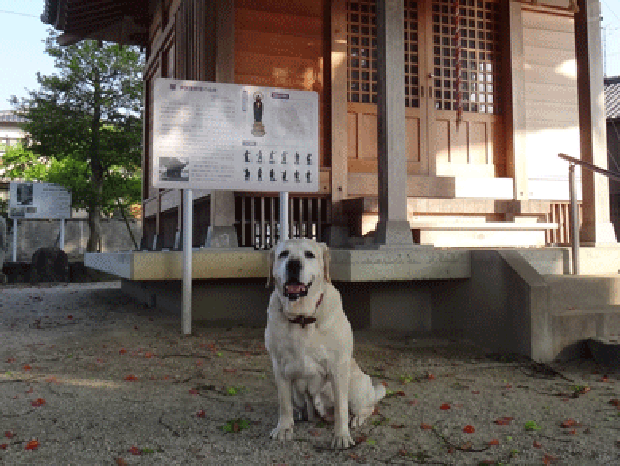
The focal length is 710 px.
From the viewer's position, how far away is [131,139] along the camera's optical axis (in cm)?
2009

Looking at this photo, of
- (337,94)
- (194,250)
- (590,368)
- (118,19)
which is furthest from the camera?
(118,19)

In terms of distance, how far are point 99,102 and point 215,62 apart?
1391cm

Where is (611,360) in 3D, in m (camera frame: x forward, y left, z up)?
(5.12, -2.23, -0.94)

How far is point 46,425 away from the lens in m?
3.91

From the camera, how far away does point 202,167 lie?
6.04 m

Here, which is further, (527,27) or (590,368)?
(527,27)

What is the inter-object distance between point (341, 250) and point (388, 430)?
2.31 metres

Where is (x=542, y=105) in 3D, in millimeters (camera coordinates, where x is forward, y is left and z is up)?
(8331, -2836, 1546)

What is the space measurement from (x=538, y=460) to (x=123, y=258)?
450 cm

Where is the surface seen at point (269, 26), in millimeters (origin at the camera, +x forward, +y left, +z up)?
(7290, 421, 2150)

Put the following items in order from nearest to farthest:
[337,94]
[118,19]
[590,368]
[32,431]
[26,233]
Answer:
[32,431]
[590,368]
[337,94]
[118,19]
[26,233]

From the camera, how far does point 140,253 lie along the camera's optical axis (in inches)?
247

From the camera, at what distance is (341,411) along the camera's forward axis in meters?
3.57

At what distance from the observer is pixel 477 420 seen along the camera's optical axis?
3.97 metres

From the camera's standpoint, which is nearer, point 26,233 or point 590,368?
point 590,368

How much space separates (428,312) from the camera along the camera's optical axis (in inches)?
256

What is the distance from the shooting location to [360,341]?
606 cm

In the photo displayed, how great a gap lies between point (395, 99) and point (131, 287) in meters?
5.33

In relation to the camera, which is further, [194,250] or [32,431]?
[194,250]

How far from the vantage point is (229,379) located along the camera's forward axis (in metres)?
4.91

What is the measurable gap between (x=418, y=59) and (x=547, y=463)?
219 inches

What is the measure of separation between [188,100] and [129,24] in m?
6.41
